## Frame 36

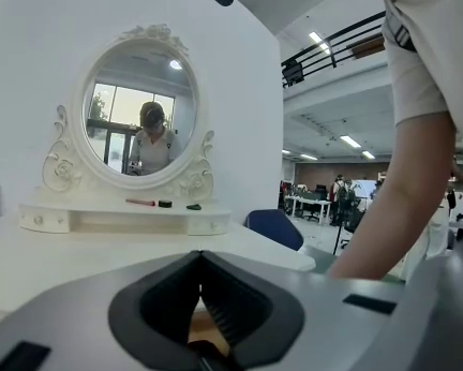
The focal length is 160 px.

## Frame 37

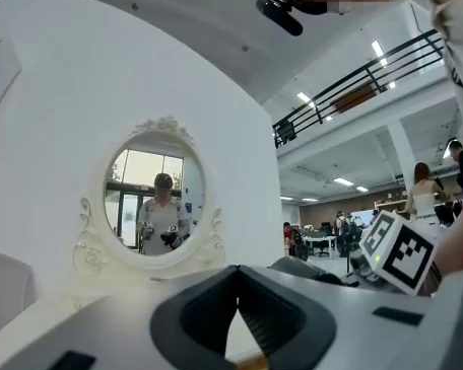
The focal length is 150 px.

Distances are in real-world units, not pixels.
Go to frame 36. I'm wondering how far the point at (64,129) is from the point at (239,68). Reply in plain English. Close to 77.6 cm.
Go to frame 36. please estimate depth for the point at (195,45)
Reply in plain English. Close to 52.5 cm.
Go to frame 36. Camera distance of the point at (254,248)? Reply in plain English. Depth: 52.3 cm.
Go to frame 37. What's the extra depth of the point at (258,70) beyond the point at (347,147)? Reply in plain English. 88.7 cm farther.
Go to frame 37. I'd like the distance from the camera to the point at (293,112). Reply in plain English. The point at (293,112) sits about 258.6 cm away.
